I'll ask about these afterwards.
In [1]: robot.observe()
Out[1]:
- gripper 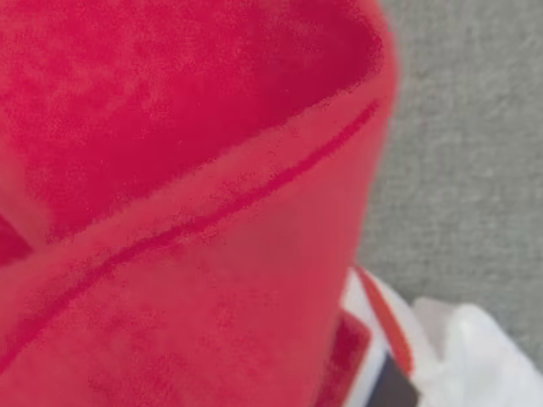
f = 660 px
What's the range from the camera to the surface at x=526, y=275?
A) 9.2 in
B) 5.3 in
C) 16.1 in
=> B
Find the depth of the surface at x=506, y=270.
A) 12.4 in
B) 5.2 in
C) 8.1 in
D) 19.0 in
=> B
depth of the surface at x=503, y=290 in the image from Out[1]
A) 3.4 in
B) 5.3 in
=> B
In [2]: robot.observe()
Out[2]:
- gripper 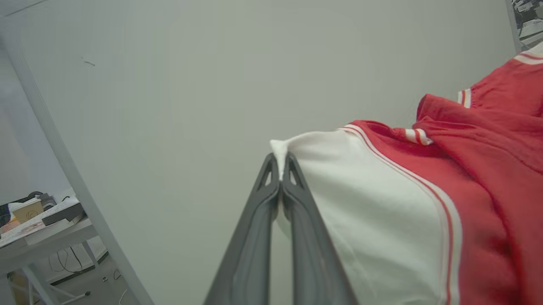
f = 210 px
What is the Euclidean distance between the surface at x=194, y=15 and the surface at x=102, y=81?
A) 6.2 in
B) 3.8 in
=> A
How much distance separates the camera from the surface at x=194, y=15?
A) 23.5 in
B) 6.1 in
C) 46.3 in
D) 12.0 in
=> D
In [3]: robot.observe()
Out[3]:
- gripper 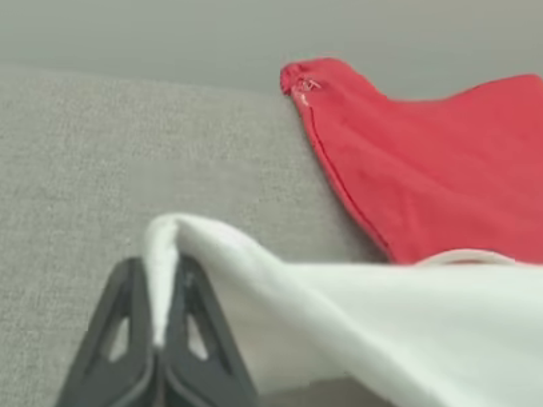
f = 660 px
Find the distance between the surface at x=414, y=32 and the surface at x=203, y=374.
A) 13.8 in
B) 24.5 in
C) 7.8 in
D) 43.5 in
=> B
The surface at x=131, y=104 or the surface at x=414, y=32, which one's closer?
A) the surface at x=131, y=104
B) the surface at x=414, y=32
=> A
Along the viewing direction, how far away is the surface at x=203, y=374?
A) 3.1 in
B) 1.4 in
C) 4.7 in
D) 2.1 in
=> A
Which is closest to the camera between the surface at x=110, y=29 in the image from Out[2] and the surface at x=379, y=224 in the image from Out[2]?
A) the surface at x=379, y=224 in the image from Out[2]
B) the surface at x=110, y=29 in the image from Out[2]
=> A
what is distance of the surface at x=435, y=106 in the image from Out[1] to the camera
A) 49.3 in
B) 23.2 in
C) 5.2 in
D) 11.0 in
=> C
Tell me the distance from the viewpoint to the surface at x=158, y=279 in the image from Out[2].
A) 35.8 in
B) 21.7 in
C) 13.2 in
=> C
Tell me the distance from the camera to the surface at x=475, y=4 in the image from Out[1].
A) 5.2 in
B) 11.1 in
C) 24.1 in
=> A
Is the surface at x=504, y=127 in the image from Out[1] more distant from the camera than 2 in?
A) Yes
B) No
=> A
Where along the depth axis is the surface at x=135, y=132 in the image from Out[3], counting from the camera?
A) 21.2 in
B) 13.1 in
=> B
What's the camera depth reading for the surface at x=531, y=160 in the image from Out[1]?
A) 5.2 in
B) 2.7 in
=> A
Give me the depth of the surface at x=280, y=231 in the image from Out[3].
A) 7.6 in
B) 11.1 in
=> B
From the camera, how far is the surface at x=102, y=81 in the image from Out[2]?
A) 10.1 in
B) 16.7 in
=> A
